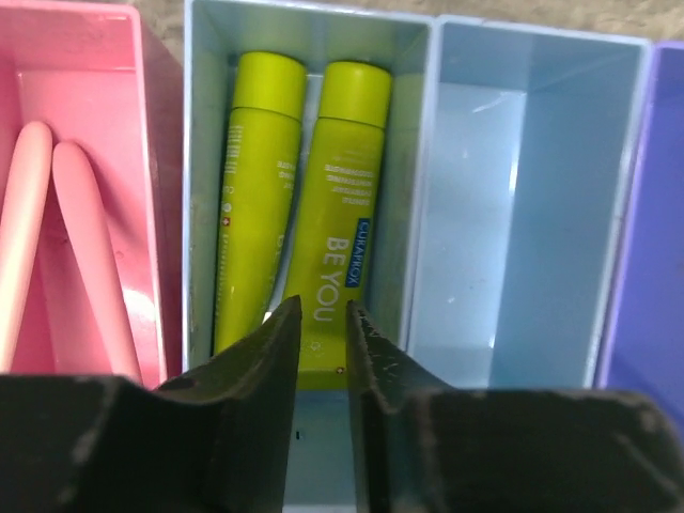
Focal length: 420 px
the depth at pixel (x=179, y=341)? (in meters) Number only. 0.146
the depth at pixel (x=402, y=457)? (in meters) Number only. 0.031
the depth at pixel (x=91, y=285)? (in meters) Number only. 0.159
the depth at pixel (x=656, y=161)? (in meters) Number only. 0.211
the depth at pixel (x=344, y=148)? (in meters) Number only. 0.166
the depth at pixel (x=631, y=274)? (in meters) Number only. 0.225
